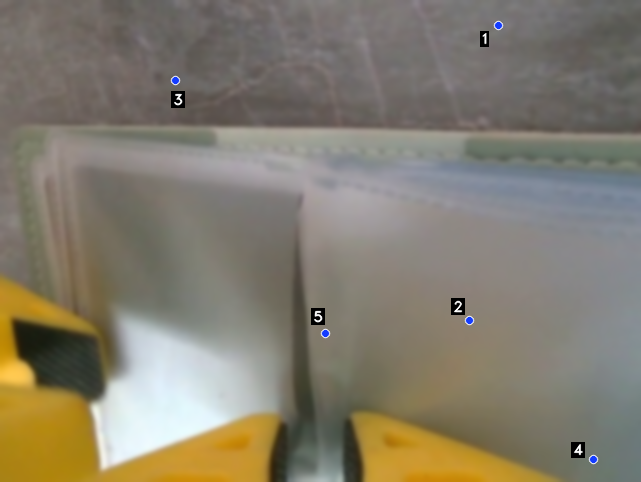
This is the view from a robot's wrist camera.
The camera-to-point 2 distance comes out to 7.8 cm.
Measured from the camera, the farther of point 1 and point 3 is point 3.
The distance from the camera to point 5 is 9.1 cm.
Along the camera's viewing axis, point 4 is 7.4 cm out.
